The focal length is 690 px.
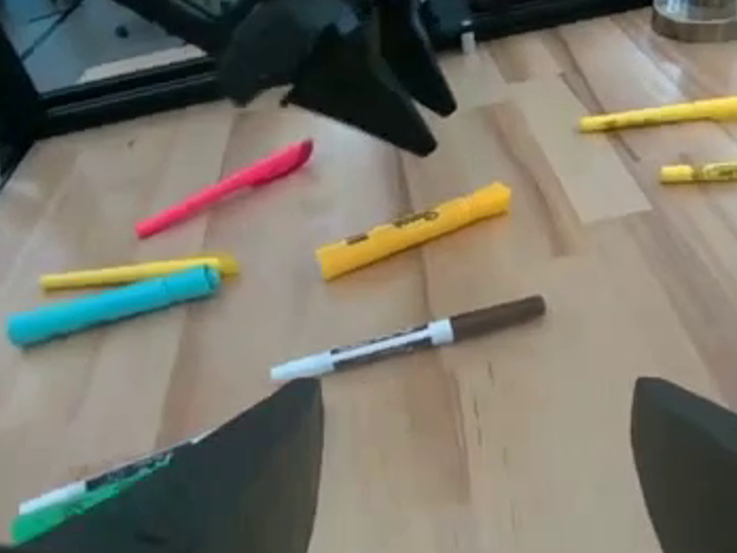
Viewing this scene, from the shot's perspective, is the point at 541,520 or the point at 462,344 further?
the point at 462,344

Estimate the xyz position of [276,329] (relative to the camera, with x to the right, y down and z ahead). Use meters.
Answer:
(-0.048, 0.028, 0.367)

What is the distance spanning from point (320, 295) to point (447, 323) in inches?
3.33

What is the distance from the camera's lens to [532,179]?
42.6cm

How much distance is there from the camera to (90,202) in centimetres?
53.2

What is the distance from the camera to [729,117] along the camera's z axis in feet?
1.423

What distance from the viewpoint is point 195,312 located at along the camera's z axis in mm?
395

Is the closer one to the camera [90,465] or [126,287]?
[90,465]

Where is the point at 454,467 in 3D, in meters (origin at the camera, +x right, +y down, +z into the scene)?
(0.035, 0.077, 0.274)

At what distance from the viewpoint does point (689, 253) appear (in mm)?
342

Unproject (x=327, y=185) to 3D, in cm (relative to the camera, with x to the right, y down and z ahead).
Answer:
(-2.7, -6.2, 47.6)

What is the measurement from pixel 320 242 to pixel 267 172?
97 millimetres

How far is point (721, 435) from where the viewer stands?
80mm

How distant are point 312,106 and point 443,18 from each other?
1.074ft

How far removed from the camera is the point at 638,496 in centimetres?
24.5

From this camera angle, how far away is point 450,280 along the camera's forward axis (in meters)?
0.367

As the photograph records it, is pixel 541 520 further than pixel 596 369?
No

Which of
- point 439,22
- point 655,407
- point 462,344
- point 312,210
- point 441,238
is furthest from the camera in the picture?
point 439,22

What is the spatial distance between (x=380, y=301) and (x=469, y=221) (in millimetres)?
77

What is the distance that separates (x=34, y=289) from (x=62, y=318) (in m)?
0.069

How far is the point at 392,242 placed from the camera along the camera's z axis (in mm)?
389

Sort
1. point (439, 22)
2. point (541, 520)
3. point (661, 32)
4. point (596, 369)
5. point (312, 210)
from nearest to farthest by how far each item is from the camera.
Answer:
point (541, 520) < point (596, 369) < point (312, 210) < point (661, 32) < point (439, 22)
